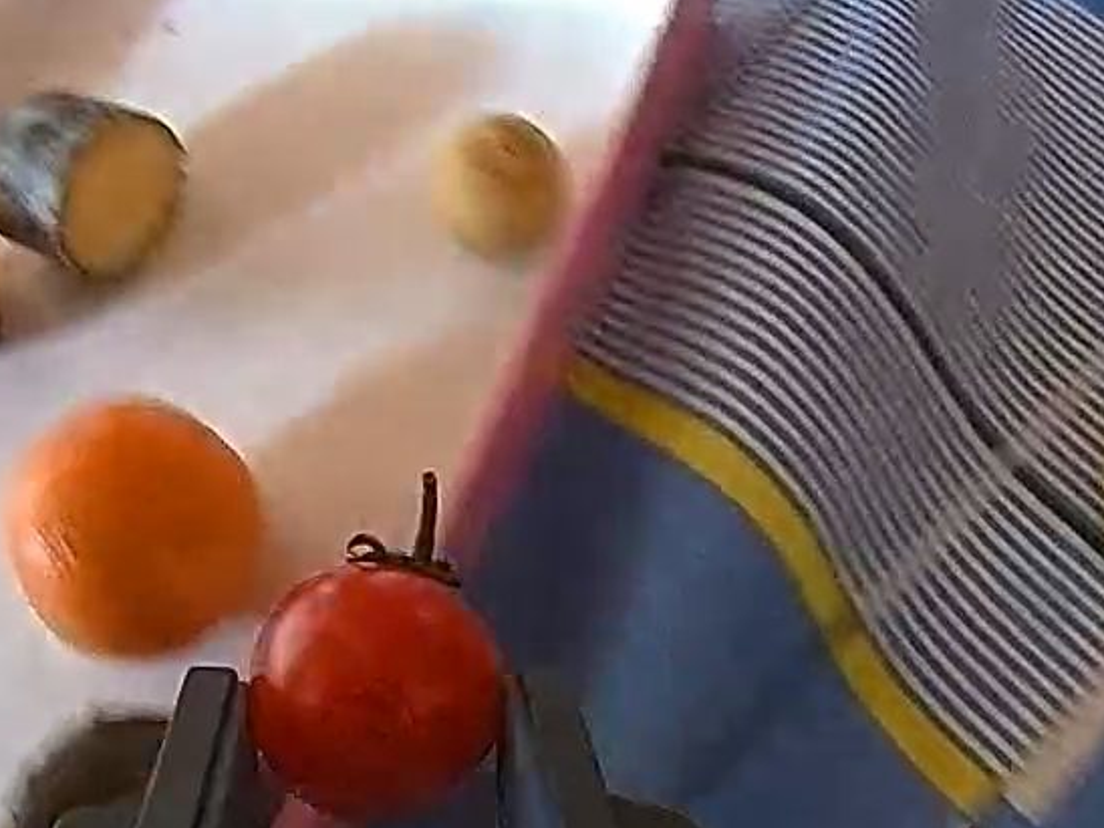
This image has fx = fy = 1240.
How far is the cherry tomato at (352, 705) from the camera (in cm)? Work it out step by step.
Actual span ≈ 2.5 cm
Edge pixels: (272, 774), (470, 605)
Span in the image = sqrt((470 - 272)^2 + (774 - 605)^2) = 260 px
Distance = focal length * actual span / span in the image = 1240 * 2.5 / 260 = 11.9 cm
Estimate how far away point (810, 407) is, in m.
0.18
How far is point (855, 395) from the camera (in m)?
0.19
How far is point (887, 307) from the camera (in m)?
0.20
